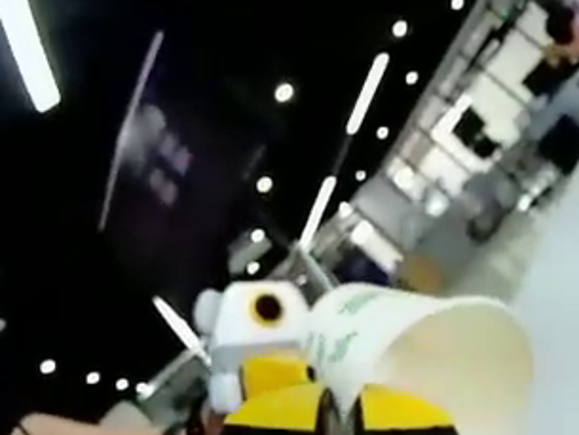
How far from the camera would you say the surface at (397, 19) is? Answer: Around 412 centimeters.
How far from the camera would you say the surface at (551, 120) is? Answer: Around 368 centimeters.
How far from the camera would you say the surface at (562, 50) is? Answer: Around 172 centimeters.
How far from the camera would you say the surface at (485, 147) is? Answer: Around 458 centimeters.
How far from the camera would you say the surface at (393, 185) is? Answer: Around 539 centimeters.
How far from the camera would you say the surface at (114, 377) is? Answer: Around 521 centimeters.
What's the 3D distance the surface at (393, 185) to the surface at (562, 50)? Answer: Straight line: 370 centimeters.
